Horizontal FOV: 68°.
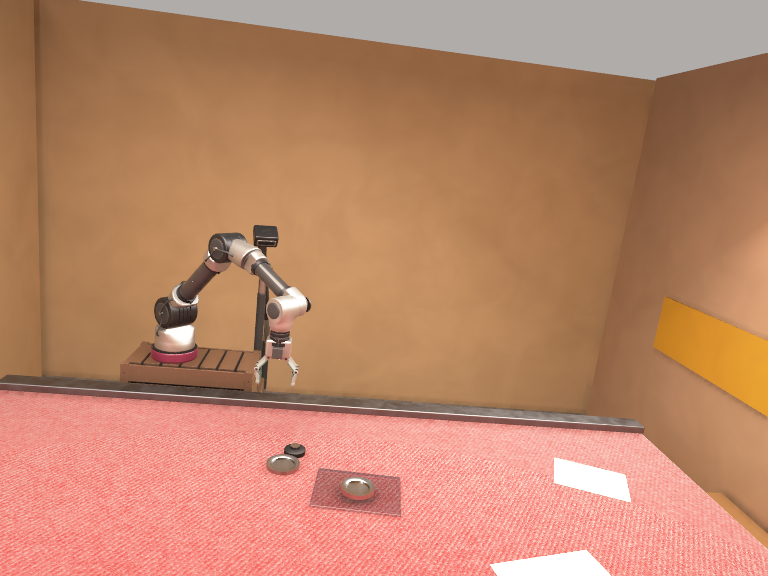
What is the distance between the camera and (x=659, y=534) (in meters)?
1.657

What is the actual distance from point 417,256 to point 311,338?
954mm

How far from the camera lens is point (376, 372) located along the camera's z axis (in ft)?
13.614

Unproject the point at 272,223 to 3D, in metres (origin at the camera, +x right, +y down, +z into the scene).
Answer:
(-0.755, -0.437, 3.837)

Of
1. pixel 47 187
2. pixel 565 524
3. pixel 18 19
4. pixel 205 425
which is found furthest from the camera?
pixel 47 187

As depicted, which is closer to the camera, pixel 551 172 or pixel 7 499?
pixel 7 499

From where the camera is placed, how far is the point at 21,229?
344.0cm

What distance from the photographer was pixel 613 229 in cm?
404.7

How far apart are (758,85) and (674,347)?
1.438m

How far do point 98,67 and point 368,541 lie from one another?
3366mm

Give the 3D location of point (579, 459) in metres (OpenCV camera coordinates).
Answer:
(0.706, 0.620, 2.048)

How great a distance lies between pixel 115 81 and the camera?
355.2cm

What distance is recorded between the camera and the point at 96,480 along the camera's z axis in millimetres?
1601

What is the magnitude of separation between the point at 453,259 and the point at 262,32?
1.932 metres

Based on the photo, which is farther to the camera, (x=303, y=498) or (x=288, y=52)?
(x=288, y=52)

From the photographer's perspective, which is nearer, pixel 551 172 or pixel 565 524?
pixel 565 524

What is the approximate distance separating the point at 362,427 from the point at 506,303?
89.34 inches

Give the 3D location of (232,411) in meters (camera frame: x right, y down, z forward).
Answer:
(-0.562, 0.458, 2.103)

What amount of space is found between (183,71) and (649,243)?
3.164 metres

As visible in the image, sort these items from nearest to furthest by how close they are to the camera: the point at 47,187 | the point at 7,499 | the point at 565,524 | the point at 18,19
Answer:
the point at 7,499, the point at 565,524, the point at 18,19, the point at 47,187

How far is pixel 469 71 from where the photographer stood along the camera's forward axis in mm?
3715

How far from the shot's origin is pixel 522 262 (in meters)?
4.048

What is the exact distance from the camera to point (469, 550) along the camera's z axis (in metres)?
1.491
